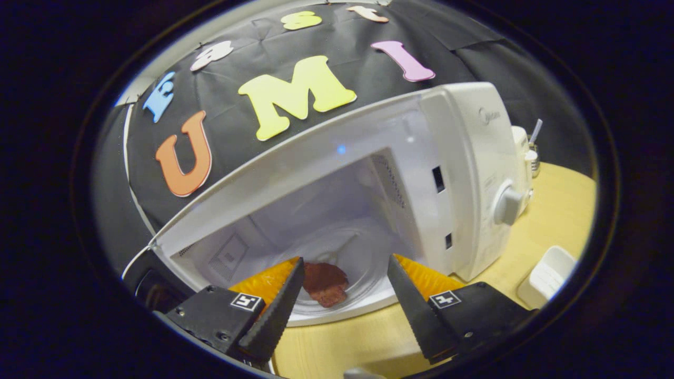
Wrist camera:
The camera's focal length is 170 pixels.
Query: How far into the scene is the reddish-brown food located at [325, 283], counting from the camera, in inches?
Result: 8.7 in.
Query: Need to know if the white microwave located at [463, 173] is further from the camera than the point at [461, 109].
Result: Yep
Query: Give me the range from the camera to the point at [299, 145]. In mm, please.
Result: The depth is 85 mm.
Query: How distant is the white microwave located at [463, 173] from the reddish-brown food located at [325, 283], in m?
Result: Close to 0.239 m.
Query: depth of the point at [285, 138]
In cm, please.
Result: Looks like 48.7 cm.
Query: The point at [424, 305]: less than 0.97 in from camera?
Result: Nope
